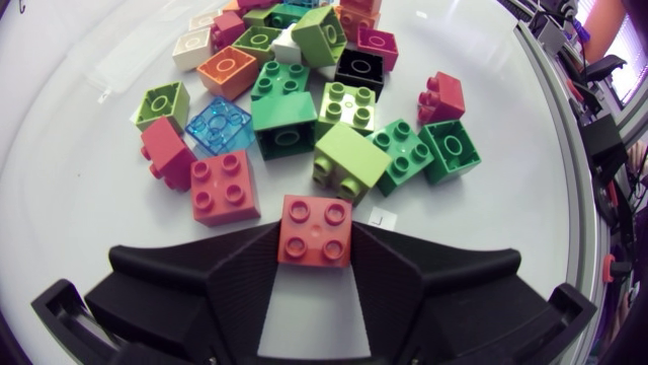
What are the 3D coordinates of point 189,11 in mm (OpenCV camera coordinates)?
(-165, -203, 220)

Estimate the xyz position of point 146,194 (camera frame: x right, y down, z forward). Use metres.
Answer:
(-0.109, 0.019, 0.119)

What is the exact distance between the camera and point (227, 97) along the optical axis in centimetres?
14.2

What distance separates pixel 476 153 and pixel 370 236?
9.6cm

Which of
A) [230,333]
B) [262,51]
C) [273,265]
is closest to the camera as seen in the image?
[230,333]

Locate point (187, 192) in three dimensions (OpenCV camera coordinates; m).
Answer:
(-0.076, 0.016, 0.122)

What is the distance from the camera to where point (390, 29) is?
0.673 feet

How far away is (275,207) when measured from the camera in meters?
0.121

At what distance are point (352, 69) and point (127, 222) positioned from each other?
0.594 ft

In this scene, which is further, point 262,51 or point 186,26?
point 186,26

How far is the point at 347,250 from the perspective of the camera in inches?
3.74

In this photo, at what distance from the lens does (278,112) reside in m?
0.110

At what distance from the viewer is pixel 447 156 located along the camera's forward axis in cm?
12.0

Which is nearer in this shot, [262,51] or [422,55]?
[262,51]

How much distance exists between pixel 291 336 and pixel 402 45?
0.248 m

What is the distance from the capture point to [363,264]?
0.077m

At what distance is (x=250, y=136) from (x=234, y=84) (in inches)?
1.58

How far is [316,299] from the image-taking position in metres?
0.101

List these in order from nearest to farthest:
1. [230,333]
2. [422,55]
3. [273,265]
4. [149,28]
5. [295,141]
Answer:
[230,333], [273,265], [295,141], [422,55], [149,28]

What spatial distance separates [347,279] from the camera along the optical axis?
0.347ft

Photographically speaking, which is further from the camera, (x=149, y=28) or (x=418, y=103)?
(x=149, y=28)

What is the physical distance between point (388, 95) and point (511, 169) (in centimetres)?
12.3

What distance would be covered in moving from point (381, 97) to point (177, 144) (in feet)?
0.448
